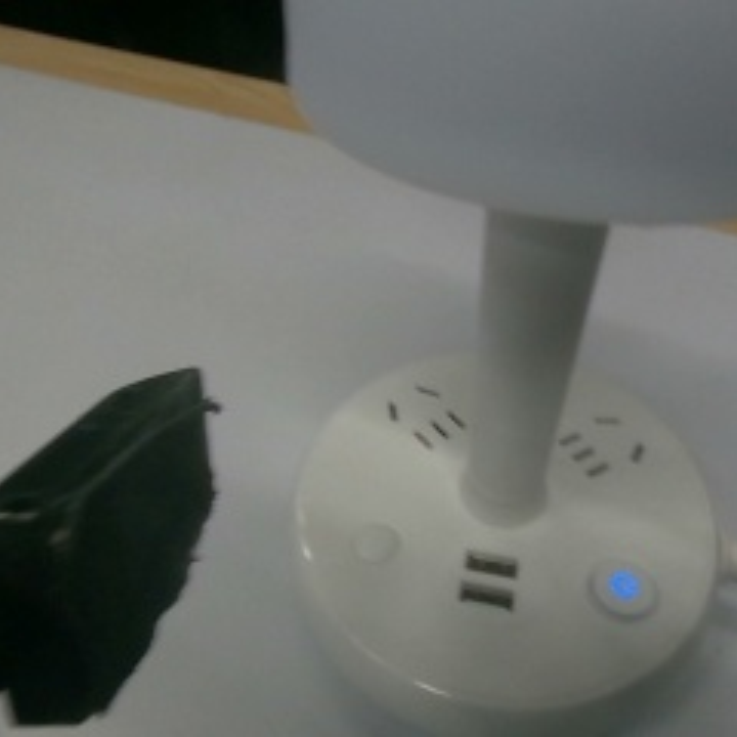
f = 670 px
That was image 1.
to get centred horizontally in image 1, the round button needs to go left.
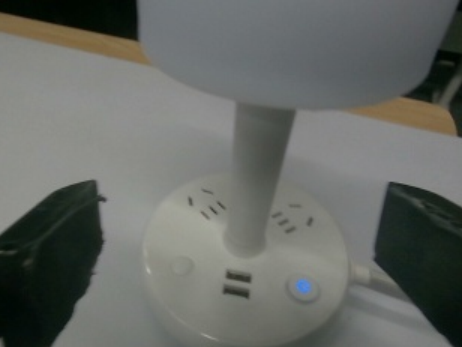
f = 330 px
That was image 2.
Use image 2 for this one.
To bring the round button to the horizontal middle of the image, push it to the left.
